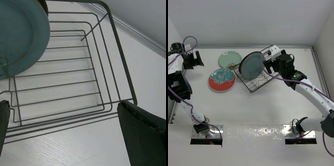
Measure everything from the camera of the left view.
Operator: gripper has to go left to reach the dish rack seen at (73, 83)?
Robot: no
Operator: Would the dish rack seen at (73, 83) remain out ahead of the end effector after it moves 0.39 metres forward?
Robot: no
